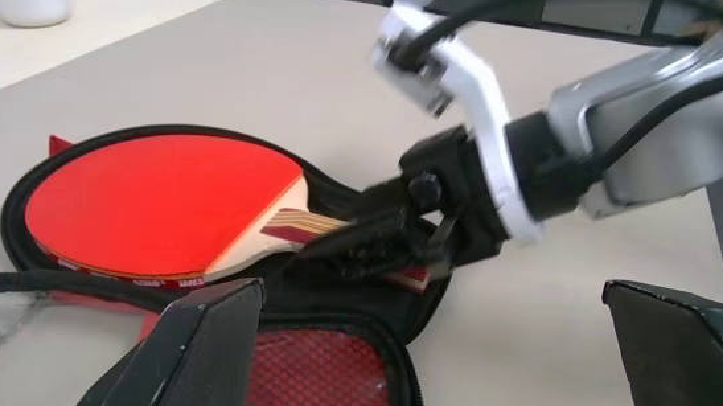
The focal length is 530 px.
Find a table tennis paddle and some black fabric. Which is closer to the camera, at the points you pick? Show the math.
Table tennis paddle: at (153, 210), depth ≈ 30.7 cm
Black fabric: at (403, 310), depth ≈ 26.2 cm
Comparison: 26.2 < 30.7
Closer to the camera: black fabric
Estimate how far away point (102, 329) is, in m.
0.256
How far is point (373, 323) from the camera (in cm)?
24.2
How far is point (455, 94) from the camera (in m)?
0.211
